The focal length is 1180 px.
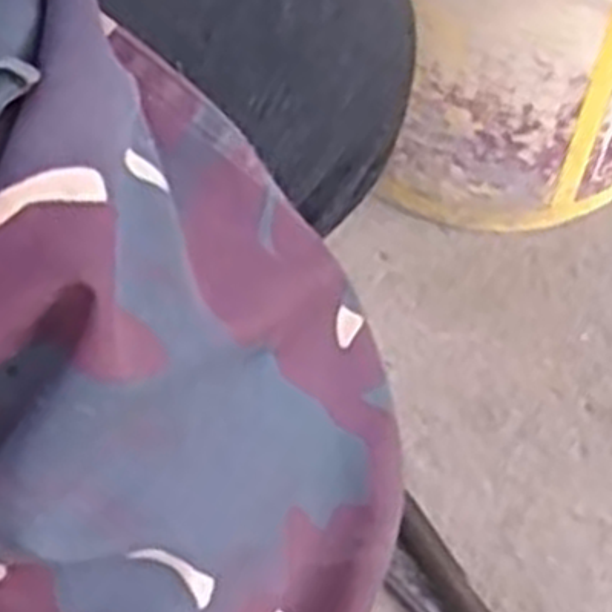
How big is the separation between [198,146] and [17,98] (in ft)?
0.273

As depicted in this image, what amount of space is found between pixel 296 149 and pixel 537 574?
0.396 meters

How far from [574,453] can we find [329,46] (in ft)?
1.430

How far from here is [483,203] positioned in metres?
0.760

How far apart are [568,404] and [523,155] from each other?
15.6 centimetres

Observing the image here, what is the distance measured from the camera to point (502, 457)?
0.707 metres

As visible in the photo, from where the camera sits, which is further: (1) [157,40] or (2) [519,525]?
(2) [519,525]

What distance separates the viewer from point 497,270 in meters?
0.775

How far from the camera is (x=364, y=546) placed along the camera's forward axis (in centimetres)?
32.7

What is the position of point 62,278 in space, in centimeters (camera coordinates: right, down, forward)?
(-4.9, -0.6, 24.5)

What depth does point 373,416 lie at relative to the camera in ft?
1.124

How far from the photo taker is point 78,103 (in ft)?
0.845

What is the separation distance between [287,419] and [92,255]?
9.9 cm

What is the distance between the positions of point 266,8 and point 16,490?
5.79 inches

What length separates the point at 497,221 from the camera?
776 mm

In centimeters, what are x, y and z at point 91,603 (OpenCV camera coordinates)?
(-5.1, 7.0, 29.6)

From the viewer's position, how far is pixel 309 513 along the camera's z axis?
333 mm

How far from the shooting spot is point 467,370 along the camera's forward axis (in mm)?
733

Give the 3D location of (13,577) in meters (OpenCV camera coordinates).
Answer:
(-0.071, 0.065, 0.303)
